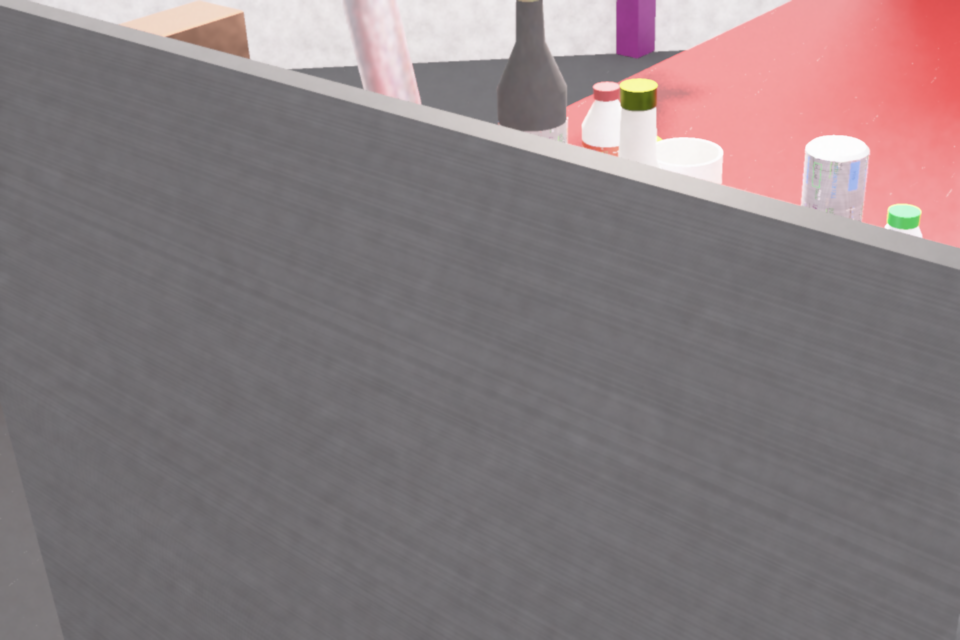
Q1. How far away does the spot at pixel (654, 138) sit from the point where this was shot?
A1. 3.5 ft

Q2. How far away does the spot at pixel (831, 149) sit from the point where this was shot?
A2. 4.5 ft

Q3. How far away does the spot at pixel (415, 97) sit from the point where this was shot?
A3. 4.7 ft

Q4. How far away does the spot at pixel (842, 162) sit from the point where this was shot?
A4. 4.5 ft

Q5. How far away does the spot at pixel (856, 183) sit from the point where this was shot?
A5. 4.5 ft

